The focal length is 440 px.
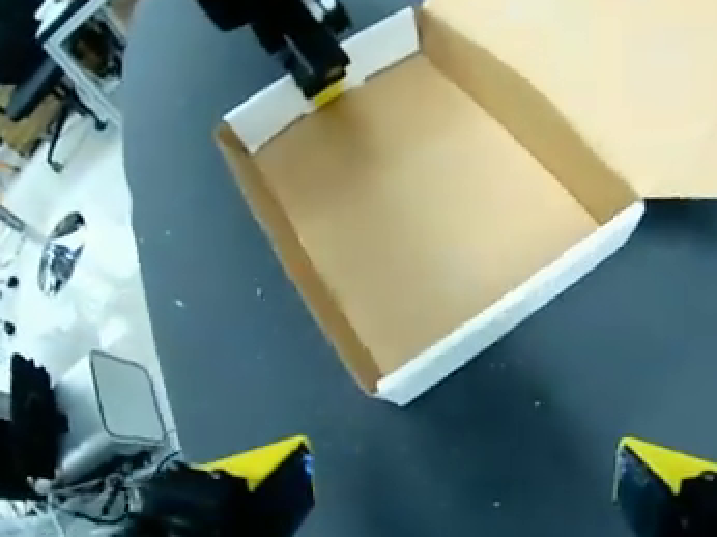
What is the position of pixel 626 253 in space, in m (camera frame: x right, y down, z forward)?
(0.136, -0.008, 0.192)

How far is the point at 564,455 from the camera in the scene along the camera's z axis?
0.550 feet

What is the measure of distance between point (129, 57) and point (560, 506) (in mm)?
609

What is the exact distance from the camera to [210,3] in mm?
145

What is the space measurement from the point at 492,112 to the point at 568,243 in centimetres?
9.5

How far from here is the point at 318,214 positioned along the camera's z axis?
0.830 feet

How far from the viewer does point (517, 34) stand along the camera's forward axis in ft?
0.657

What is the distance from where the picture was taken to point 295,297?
23.9 cm

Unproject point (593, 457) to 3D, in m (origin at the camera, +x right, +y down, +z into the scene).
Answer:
(0.103, 0.087, 0.163)

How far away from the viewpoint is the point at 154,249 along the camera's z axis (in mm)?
292

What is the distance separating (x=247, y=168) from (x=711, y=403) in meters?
0.294

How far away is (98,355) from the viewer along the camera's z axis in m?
0.904

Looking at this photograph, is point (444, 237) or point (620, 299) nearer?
point (620, 299)

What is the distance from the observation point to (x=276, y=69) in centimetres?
32.7

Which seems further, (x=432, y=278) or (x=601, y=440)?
(x=432, y=278)

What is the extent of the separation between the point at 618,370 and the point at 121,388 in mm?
1050

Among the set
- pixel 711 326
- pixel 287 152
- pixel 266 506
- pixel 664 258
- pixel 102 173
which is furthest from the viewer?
pixel 102 173

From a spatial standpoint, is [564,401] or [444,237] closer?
[564,401]

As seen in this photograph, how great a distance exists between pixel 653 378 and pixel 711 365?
0.112 ft

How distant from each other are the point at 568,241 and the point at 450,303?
0.227ft

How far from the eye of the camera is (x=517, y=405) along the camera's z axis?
0.601ft

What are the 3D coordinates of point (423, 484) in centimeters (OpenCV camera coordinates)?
(2.6, 10.0, 18.3)

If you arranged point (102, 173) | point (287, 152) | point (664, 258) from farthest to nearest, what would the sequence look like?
point (102, 173) > point (287, 152) > point (664, 258)
